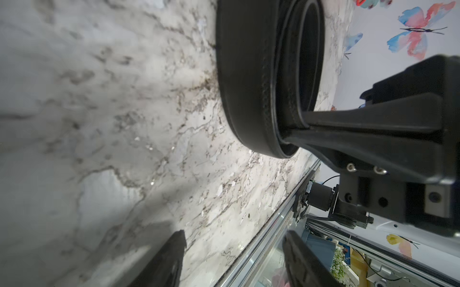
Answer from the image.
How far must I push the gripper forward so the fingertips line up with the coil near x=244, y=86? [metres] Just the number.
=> 0.033
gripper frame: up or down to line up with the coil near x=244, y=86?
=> up
